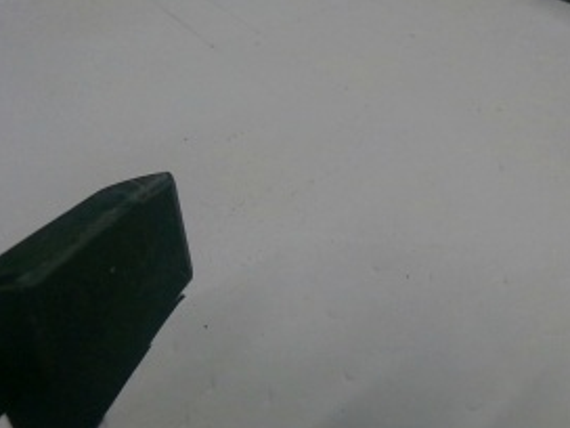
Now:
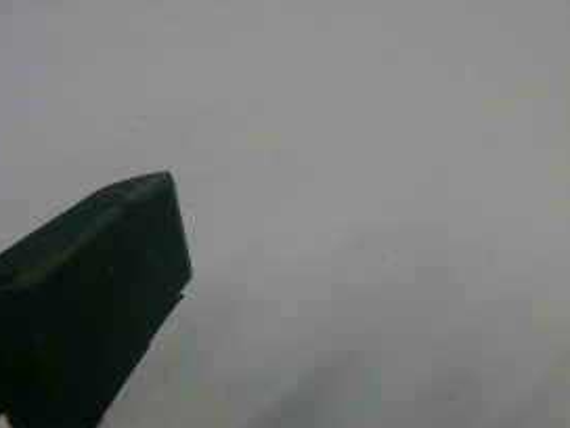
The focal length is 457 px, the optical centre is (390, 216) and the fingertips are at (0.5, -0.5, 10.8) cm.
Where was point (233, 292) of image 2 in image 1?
[272, 306]
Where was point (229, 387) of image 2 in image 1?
[271, 391]
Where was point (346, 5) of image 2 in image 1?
[372, 33]
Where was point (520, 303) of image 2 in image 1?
[536, 321]
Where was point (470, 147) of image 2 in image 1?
[488, 174]
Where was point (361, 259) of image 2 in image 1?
[388, 277]
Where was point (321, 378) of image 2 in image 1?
[354, 386]
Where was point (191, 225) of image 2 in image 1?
[232, 242]
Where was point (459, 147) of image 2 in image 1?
[478, 174]
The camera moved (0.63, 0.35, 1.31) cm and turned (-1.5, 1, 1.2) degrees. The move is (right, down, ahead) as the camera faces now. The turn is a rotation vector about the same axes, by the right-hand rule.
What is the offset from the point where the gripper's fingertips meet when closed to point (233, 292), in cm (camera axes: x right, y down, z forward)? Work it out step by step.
Same point in image 1: (272, 306)
Lens distortion: small
Corrected for the turn = (272, 306) rotated by (1.5, -1, -1.2) degrees = (266, 297)
Shift in x = 266 − 233 = 33 px
Pixels from centre = 266 − 390 = -124 px
Depth = (focal length × move right − pixels from centre × move ahead) ÷ shift = (457 × 0.63 − (-124) × 1.31) ÷ 33 = (287.91 − (-162.44)) ÷ 33 = 450.35 ÷ 33 = 13.6 cm
Right of the camera = (x − centre x) × depth ÷ focal length = (233 − 390) × 13.6 ÷ 457 = -4.7 cm
Down from the camera = (y − centre y) × depth ÷ focal length = (292 − 216) × 13.6 ÷ 457 = 2.3 cm
From the fingertips = (right, down, depth) − fingertips = (-4.7, 2.3, 13.6) − (0.5, -0.5, 10.8) = (-5.2, 2.8, 2.8) cm
If I closed now, would that point be between the fingertips? no
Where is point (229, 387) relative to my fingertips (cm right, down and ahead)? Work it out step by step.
Same point in image 1: (271, 391)
Lens distortion: small
Corrected for the turn = (271, 391) rotated by (1.5, -1, -1.2) degrees = (267, 381)
Shift in x = 267 − 229 = 38 px
Pixels from centre = 267 − 390 = -123 px
Depth = (focal length × move right − pixels from centre × move ahead) ÷ shift = (457 × 0.63 − (-123) × 1.31) ÷ 38 = (287.91 − (-161.13)) ÷ 38 = 449.04 ÷ 38 = 11.8 cm
Right of the camera = (x − centre x) × depth ÷ focal length = (229 − 390) × 11.8 ÷ 457 = -4.2 cm
Down from the camera = (y − centre y) × depth ÷ focal length = (387 − 216) × 11.8 ÷ 457 = 4.4 cm
From the fingertips = (right, down, depth) − fingertips = (-4.2, 4.4, 11.8) − (0.5, -0.5, 10.8) = (-4.7, 4.9, 1.0) cm
If I closed now, would that point be between the fingertips? no
